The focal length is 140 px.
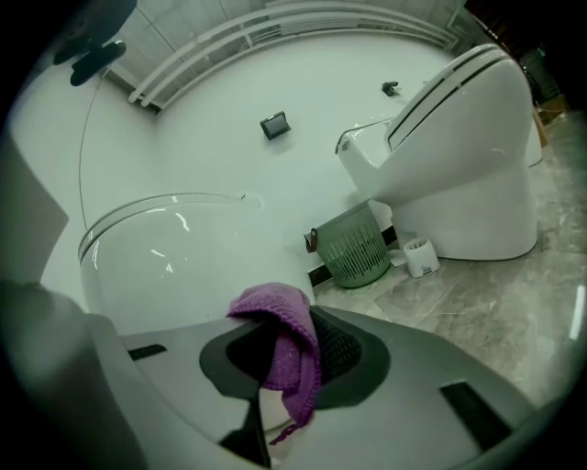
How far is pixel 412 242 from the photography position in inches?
17.16

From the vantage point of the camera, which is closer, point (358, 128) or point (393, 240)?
point (358, 128)

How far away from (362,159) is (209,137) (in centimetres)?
120.7

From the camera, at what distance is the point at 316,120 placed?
83.4cm

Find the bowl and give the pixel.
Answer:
(174, 262)

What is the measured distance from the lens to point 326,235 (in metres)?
0.537

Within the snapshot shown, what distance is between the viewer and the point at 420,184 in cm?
32.7

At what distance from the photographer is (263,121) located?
77.0 centimetres

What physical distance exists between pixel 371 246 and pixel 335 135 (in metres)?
0.811

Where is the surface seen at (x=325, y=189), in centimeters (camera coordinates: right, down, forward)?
(17.9, -30.4, 84.3)

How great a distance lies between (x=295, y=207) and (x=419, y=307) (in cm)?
77.1

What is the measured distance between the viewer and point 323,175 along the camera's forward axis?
842mm

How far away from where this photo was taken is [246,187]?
0.888 meters

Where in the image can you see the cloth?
(285, 344)

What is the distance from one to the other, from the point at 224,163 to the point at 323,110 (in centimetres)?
85.1

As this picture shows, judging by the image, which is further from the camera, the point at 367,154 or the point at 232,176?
the point at 232,176

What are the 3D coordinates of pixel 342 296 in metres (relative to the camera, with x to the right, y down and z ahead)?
(0.200, 0.256, 0.568)

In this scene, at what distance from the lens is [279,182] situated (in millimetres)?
868

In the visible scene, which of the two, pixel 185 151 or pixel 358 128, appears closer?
pixel 358 128
